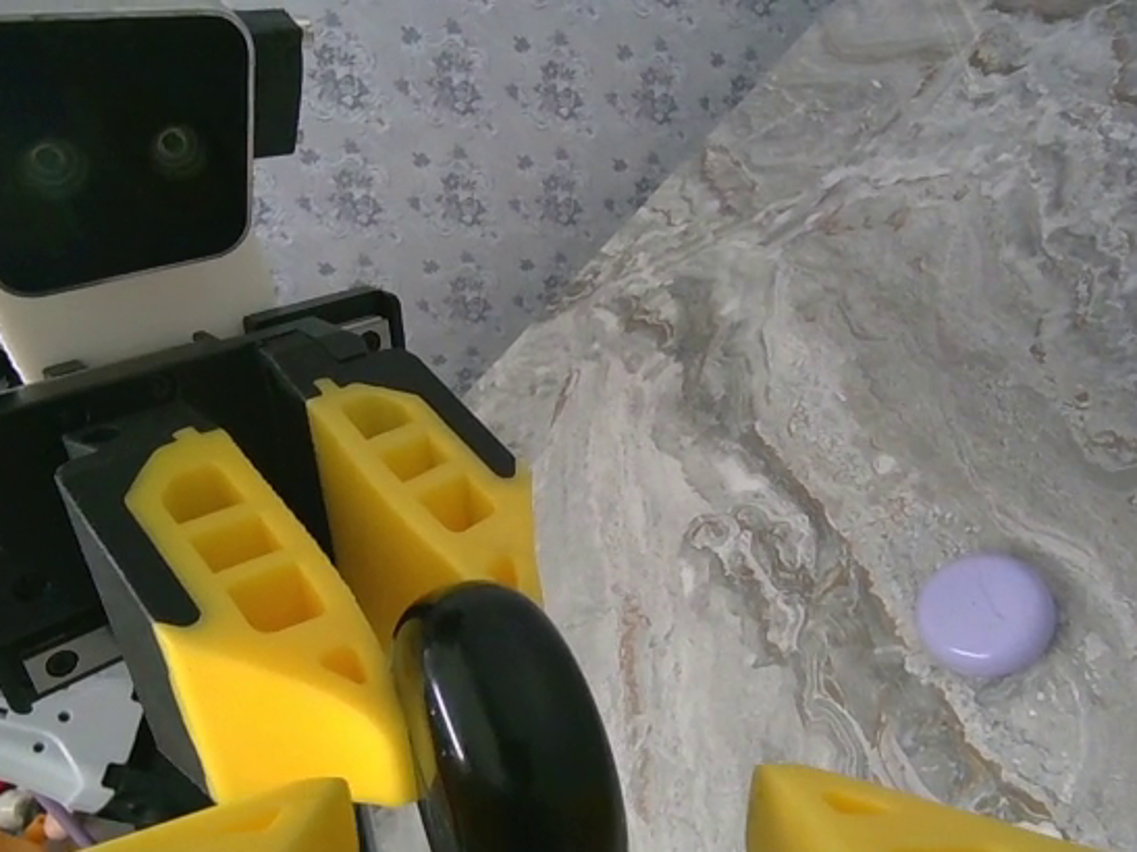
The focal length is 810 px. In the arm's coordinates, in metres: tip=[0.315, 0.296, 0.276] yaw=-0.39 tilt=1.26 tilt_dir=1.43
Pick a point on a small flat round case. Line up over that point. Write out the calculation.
Small flat round case: pixel (986, 616)
Going straight down, the gripper lands at: (550, 806)
Error right in the image ≈ 0.031 m
Error up in the image ≈ 0.136 m
Image right, in the arm's axes = (cos(yaw), sin(yaw)) = (cos(-0.39), sin(-0.39)) = (0.925, -0.380)
Image up, in the arm's axes = (-sin(yaw), cos(yaw)) = (0.380, 0.925)
Move = error right · image right + error up · image up = 0.031 · (0.925, -0.380) + 0.136 · (0.380, 0.925) = (0.080, 0.114) m
Target = tip + move = (0.315, 0.296) + (0.080, 0.114) = (0.395, 0.410) m
Length of the move = √(0.080² + 0.114²) = 0.139 m
Lined up to begin with (within 0.02 m)? 0.139 ≥ 0.02, so no
